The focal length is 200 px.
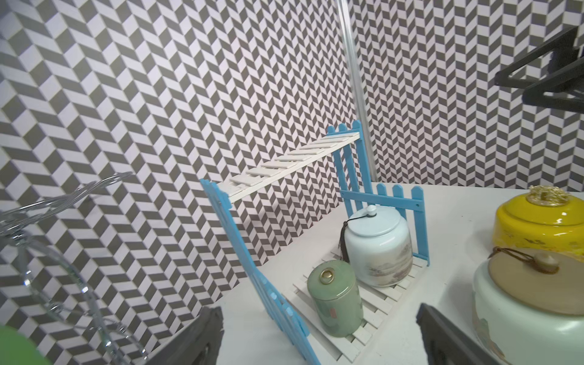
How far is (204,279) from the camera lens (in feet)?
1.671

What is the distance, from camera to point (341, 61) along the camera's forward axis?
2.486 ft

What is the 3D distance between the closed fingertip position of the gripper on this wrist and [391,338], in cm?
30.7

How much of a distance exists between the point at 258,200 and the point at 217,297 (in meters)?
0.260

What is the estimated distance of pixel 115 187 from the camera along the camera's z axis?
0.391 m

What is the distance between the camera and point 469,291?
0.353 meters

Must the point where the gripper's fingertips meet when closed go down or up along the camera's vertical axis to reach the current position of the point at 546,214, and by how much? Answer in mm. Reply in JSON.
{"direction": "up", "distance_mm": 25}

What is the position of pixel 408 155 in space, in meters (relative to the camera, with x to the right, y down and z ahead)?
(0.386, -0.151, 0.802)

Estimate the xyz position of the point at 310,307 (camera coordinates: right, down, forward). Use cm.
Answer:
(0.1, 20.7, 40.7)

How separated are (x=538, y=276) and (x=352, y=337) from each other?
0.847ft

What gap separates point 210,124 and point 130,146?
161mm

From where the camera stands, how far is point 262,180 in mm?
287

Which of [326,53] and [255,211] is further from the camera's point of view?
[326,53]

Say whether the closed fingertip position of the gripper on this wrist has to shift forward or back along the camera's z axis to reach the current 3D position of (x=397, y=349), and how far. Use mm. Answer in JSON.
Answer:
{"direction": "forward", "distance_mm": 212}

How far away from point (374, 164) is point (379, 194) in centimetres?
51.9

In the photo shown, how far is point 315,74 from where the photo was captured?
0.685 m

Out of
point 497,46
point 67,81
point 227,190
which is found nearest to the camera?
point 227,190

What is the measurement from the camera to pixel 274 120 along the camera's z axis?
60.3 centimetres

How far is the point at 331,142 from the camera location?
0.373 metres

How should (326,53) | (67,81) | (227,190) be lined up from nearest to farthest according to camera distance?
(227,190) → (67,81) → (326,53)

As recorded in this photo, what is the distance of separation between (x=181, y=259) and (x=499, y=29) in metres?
0.936

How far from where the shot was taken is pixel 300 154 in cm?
36.6

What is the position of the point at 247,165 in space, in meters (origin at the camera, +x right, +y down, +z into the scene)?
(-0.171, -0.077, 0.561)

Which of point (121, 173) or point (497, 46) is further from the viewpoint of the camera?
point (497, 46)

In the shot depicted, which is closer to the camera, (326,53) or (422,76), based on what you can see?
(422,76)

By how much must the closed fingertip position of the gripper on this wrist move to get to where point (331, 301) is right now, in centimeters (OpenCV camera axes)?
(3.3, 10.0, 21.8)

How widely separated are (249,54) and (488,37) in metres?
0.617
